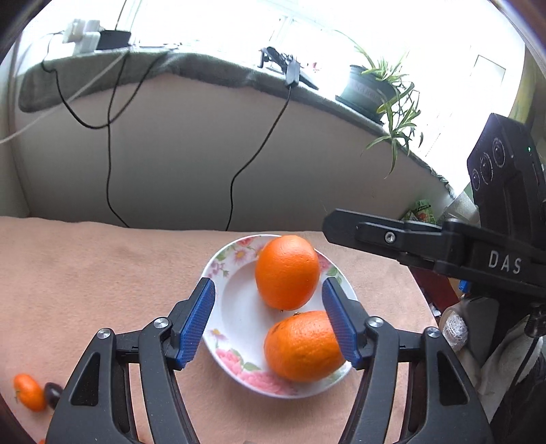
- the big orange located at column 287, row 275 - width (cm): 6.2
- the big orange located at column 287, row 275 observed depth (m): 0.183
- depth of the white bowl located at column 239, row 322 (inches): 7.4
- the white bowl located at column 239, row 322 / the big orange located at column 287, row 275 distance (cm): 6.8
